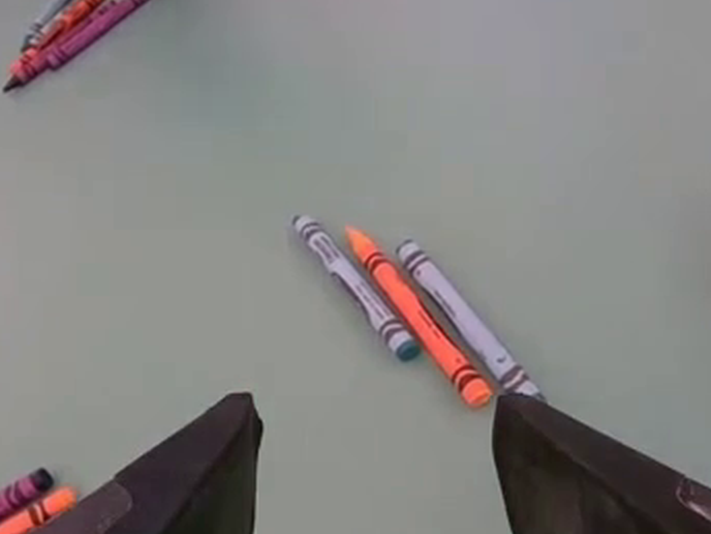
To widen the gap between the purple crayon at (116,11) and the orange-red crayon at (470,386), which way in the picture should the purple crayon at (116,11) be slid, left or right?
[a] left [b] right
[a] left
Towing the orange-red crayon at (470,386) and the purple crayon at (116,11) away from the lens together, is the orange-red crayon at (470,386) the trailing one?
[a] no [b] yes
[b] yes
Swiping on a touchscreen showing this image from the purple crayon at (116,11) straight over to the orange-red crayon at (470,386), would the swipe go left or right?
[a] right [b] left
[a] right
